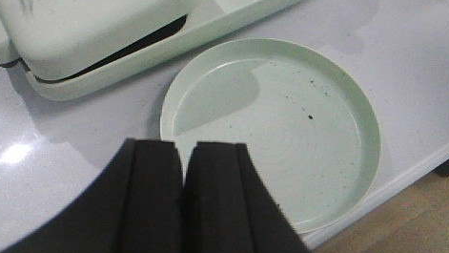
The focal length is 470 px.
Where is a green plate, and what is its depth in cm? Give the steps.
Position in the image: (272, 94)
Edge pixels: (183, 68), (372, 180)
Size in the image = √((372 − 183)² + (180 − 68)²) = 220 px
Physical size ≈ 18.4 cm
Distance = focal length × physical size ÷ size in the image = 470 × 18.4 ÷ 220 = 39.3 cm
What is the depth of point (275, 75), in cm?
44.5
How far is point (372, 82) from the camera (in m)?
0.447
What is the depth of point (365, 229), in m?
1.122
